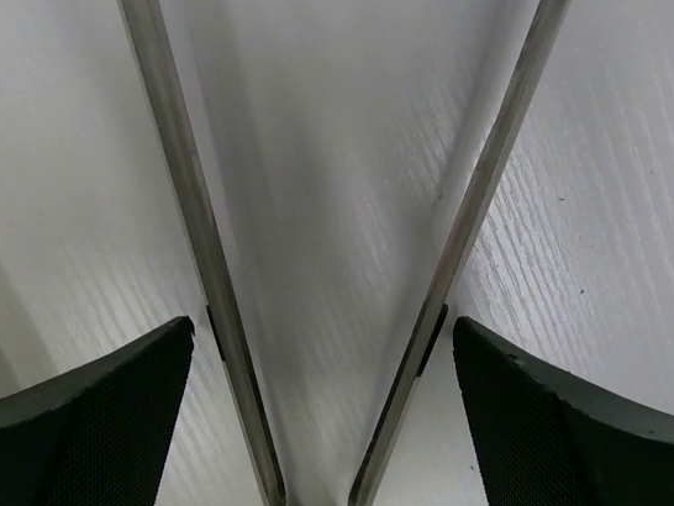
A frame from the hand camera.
The surface at x=483, y=430 is at a depth of 12.2 cm.
From the look of it, the surface at x=147, y=358 is 11.2 cm from the camera.
The camera sees the surface at x=619, y=248 at a depth of 14.3 cm.
Taking depth into account, the surface at x=354, y=437 and the surface at x=483, y=430 are 5.2 cm apart.
The surface at x=658, y=61 has a depth from the camera of 13.2 cm.
